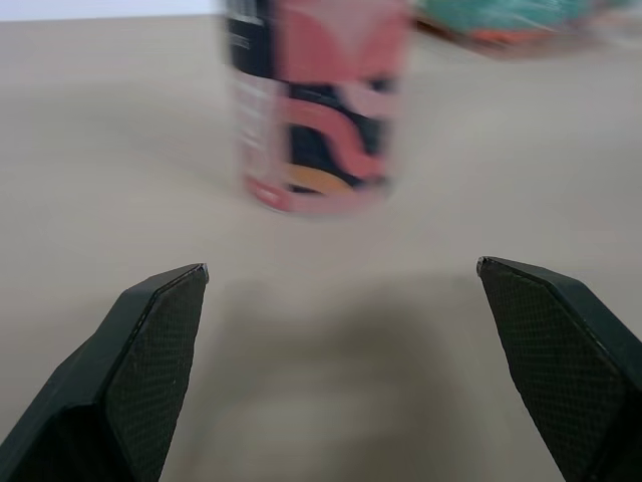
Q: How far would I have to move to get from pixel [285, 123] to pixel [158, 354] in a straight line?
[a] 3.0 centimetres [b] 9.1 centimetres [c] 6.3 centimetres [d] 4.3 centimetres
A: [b]
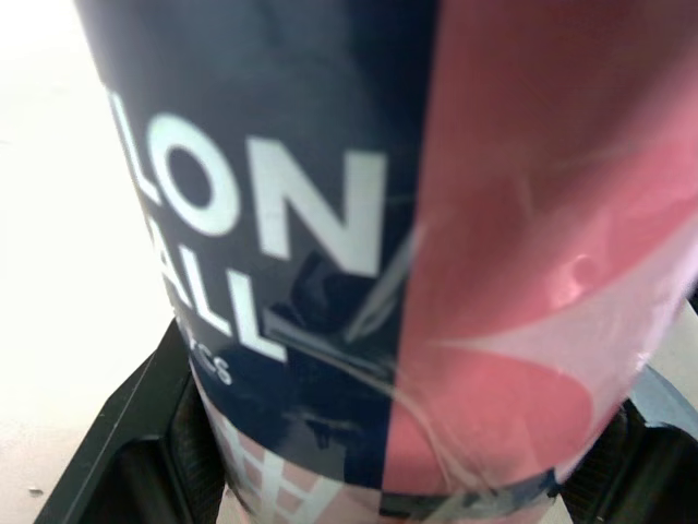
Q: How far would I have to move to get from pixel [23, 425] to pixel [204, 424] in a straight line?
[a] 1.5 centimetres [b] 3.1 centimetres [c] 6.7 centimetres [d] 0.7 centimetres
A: [c]
